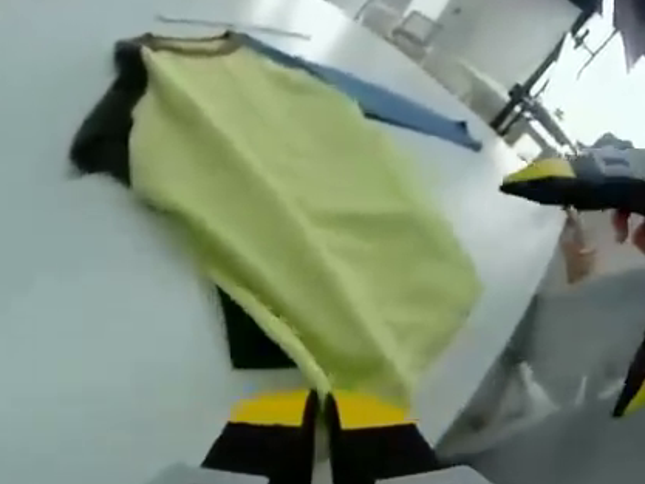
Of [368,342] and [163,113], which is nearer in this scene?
[368,342]

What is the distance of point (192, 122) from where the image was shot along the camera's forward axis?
0.664ft

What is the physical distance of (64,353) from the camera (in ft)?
0.351

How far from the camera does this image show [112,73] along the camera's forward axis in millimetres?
239

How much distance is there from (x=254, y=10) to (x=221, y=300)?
0.662 meters

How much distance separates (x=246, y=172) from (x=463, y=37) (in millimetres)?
5527

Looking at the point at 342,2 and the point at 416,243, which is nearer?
the point at 416,243

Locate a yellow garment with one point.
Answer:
(290, 198)

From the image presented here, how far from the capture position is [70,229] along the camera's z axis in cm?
14.2

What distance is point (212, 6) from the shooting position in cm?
47.9

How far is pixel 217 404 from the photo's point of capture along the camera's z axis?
129 millimetres

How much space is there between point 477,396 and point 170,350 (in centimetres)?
20.2

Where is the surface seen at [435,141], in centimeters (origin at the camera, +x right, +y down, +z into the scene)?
(16.9, -15.1, 45.6)

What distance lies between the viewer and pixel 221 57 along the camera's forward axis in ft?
1.090

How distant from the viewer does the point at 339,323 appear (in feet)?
0.531

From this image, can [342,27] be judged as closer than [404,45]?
Yes

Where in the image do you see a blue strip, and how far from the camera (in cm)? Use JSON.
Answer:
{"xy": [406, 107], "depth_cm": 48.6}

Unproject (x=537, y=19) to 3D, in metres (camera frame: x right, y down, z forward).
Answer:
(3.144, -3.283, 3.178)

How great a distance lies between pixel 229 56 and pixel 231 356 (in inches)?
13.70
